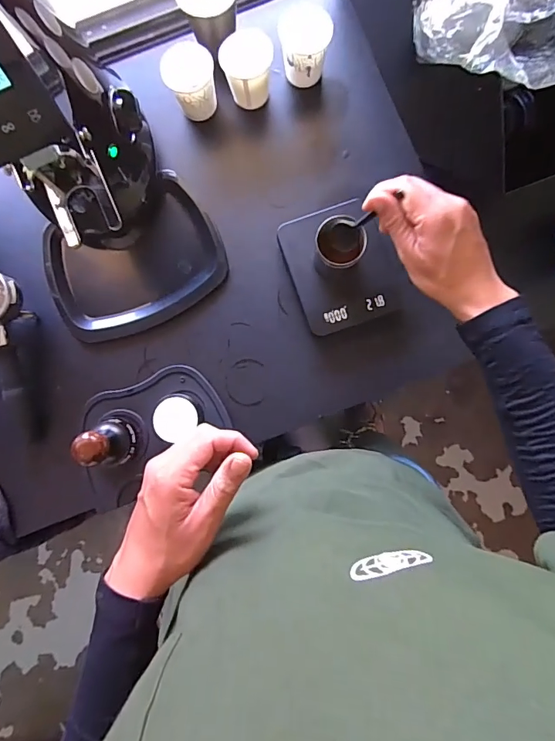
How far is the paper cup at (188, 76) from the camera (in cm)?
60.0
